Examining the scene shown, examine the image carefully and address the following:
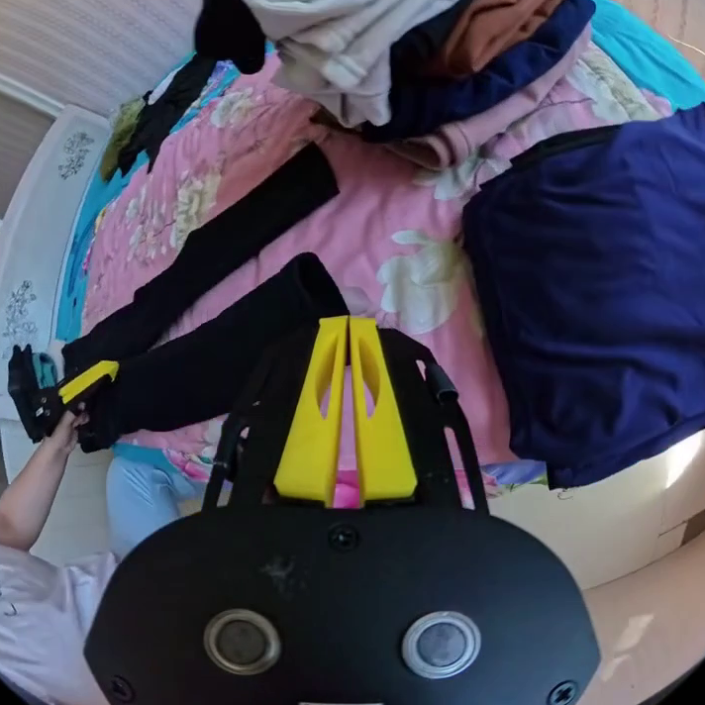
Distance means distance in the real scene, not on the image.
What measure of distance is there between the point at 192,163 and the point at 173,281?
293 mm

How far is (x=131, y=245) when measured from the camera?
1.747 ft

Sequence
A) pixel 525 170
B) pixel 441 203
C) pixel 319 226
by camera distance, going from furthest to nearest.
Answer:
pixel 319 226 → pixel 441 203 → pixel 525 170

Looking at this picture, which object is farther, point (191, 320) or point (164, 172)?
point (164, 172)

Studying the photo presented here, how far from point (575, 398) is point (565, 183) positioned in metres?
0.143

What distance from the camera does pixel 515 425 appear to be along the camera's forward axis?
0.579ft

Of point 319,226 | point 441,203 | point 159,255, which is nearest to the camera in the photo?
point 441,203

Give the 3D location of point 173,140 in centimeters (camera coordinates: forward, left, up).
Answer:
(50.0, 47.6, 55.0)

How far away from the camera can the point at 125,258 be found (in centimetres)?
53.9

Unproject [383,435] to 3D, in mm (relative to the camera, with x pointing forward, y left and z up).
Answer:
(75, -9, -23)

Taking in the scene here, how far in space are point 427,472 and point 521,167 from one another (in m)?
0.228

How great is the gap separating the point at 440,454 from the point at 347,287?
21.8 cm

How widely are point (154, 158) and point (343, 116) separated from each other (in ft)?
2.290

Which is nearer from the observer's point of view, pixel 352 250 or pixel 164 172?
pixel 352 250

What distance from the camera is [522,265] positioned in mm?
164

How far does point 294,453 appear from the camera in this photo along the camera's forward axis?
0.070 meters

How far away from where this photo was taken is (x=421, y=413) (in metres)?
0.080

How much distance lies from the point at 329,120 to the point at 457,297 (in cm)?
30.8

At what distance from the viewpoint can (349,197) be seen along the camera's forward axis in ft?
0.895

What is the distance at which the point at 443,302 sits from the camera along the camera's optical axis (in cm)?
22.5

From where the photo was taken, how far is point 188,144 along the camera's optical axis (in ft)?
1.481

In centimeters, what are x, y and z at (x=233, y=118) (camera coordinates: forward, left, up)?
(38.5, 23.2, 44.9)

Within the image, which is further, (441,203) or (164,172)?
(164,172)
